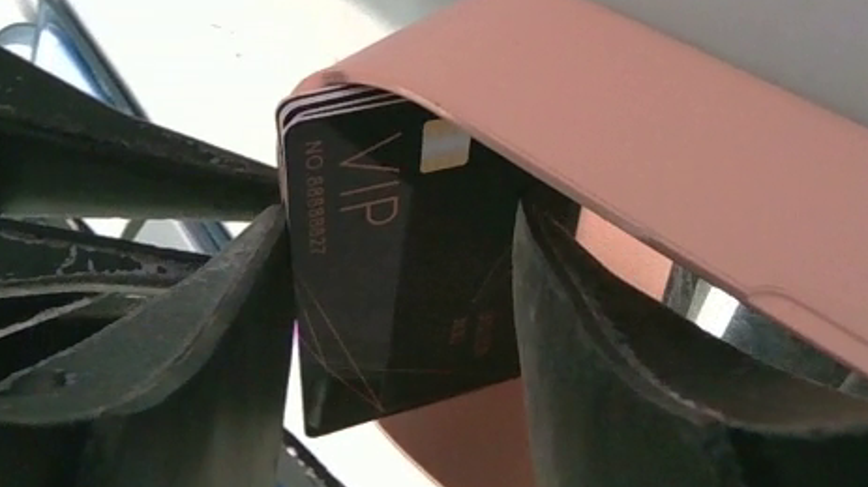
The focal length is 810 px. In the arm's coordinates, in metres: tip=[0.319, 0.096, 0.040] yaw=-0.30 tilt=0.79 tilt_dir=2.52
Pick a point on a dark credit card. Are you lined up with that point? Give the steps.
Dark credit card: at (400, 193)
Spot straight below the gripper: (407, 221)
Gap right in the image ≈ 0.005 m
Gap up in the image ≈ 0.014 m
Image right, in the arm's axes = (cos(yaw), sin(yaw)) = (cos(-0.30), sin(-0.30)) = (0.955, -0.296)
Image up, in the arm's axes = (-sin(yaw), cos(yaw)) = (0.296, 0.955)
Move = gap right × image right + gap up × image up = 0.005 × (0.955, -0.296) + 0.014 × (0.296, 0.955) = (0.009, 0.012) m
Goal = tip + move = (0.319, 0.096) + (0.009, 0.012) = (0.328, 0.108) m
Length of the move = √(0.009² + 0.012²) = 0.015 m
Lined up (within 0.02 m)? 0.015 < 0.02, so yes
